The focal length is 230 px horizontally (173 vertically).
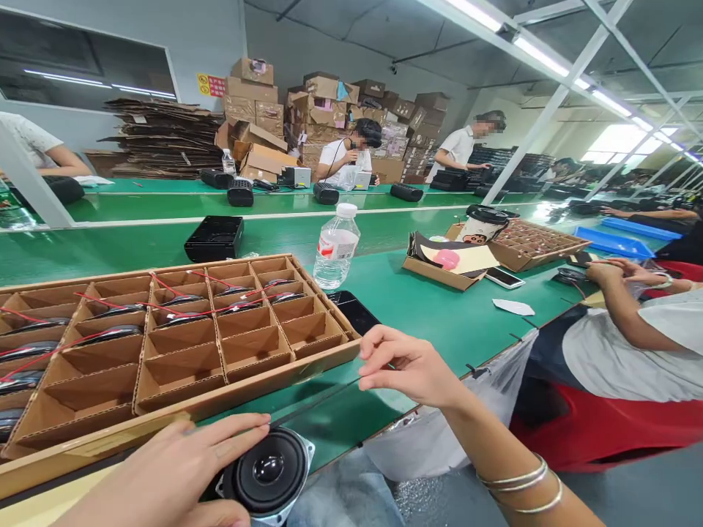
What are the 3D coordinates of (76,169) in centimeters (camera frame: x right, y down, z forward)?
(-134.5, -61.0, 100.9)

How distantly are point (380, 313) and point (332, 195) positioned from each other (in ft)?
2.904

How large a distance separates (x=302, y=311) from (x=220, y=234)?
1.452ft

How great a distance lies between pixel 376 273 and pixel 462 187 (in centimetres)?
196.0

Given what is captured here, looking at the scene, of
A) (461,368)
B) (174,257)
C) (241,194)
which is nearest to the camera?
(461,368)

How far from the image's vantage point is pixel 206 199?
3.077ft

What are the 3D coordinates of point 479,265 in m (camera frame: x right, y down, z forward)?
(0.311, 0.005, 0.586)

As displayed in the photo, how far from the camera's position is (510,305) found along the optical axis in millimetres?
534

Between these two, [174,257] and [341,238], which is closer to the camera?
[341,238]

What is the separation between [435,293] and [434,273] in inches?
2.46

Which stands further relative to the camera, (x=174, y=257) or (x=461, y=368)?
(x=174, y=257)

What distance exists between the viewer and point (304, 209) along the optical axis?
1.381 meters

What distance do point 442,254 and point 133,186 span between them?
1.376 m

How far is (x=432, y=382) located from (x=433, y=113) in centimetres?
535.1

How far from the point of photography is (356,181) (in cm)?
147.3

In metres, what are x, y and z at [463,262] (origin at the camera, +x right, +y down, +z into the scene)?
(0.277, -0.003, 0.593)

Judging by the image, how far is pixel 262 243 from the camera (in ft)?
2.085

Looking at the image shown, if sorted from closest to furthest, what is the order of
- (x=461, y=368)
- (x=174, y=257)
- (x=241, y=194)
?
(x=461, y=368) → (x=174, y=257) → (x=241, y=194)

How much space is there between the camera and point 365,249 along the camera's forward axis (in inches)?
27.77

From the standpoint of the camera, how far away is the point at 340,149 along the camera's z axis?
5.472ft

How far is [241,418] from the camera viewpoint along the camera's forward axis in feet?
0.650

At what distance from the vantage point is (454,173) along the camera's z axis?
1.978 m
